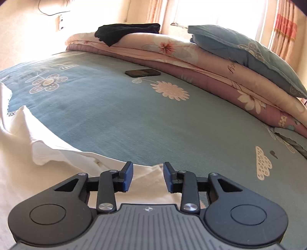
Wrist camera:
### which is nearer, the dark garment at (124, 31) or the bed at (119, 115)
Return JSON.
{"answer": "bed"}

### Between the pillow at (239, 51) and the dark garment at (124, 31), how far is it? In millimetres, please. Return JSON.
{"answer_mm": 624}

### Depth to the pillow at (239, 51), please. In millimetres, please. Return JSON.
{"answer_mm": 441}

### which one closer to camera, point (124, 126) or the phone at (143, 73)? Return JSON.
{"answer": "point (124, 126)"}

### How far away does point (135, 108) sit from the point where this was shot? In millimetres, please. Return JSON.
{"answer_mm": 371}

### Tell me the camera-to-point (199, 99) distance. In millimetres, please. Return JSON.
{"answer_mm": 513}

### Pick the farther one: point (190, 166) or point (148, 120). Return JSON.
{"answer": "point (148, 120)"}

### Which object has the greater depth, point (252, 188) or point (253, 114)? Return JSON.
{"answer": "point (253, 114)"}

